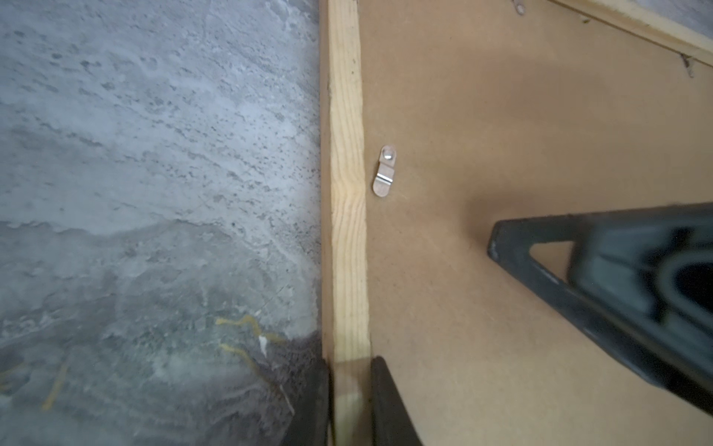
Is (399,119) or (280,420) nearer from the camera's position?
(280,420)

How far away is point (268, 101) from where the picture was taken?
112 mm

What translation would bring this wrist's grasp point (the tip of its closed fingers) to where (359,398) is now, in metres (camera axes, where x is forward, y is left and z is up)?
(-0.010, -0.004, -0.002)

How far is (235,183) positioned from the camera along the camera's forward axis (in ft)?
0.340

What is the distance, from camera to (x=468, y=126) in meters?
0.134

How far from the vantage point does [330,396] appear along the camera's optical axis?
0.083m

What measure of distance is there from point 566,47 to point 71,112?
0.879 ft

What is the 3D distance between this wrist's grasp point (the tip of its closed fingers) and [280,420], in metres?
0.032

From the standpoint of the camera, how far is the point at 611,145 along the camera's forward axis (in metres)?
0.166

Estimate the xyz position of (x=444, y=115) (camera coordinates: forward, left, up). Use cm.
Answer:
(13.0, -5.0, 5.6)

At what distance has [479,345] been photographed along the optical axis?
11.9 centimetres

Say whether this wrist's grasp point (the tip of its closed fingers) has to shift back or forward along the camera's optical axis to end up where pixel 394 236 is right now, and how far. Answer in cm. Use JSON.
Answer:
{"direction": "forward", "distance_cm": 2.0}

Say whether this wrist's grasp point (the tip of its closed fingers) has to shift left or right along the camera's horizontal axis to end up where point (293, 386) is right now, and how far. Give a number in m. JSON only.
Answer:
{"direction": "left", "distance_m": 0.022}

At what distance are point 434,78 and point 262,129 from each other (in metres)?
0.092

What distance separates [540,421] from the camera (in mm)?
122

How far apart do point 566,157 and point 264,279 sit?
0.184 meters

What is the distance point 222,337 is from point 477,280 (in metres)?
0.116

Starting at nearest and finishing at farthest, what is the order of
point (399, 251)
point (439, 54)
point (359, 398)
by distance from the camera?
point (359, 398)
point (399, 251)
point (439, 54)

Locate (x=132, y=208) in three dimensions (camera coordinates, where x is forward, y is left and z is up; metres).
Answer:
(0.092, 0.080, 0.007)

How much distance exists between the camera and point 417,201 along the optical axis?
119mm

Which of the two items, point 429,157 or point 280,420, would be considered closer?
point 280,420

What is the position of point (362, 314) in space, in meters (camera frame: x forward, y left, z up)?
(0.091, -0.005, -0.029)

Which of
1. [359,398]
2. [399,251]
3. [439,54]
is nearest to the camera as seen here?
[359,398]

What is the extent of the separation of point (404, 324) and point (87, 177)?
13.3 cm

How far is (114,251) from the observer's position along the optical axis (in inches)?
3.50

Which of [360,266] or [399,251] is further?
[399,251]
